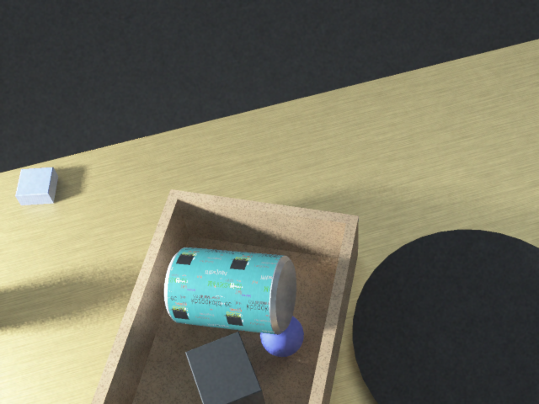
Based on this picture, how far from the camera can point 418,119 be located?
922mm

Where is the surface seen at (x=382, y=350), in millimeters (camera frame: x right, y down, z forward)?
(111, 146, 743)

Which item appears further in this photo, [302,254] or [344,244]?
[302,254]

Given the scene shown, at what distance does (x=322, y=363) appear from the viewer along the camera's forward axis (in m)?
0.673

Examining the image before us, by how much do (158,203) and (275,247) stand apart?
15.5cm

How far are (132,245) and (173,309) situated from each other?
0.167m

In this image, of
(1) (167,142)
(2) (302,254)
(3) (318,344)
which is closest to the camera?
(3) (318,344)

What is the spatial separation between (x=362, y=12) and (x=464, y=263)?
1.324 meters

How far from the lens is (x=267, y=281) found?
67.8cm

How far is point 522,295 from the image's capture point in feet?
2.529

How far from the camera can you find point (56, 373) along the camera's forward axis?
2.531ft

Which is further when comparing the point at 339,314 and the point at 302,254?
the point at 302,254

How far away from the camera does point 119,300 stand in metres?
0.814

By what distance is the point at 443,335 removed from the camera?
0.754 m

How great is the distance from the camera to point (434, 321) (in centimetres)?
76.3

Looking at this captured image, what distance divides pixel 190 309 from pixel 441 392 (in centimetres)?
25.2

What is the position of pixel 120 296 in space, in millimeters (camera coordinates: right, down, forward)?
(-160, 102, 816)
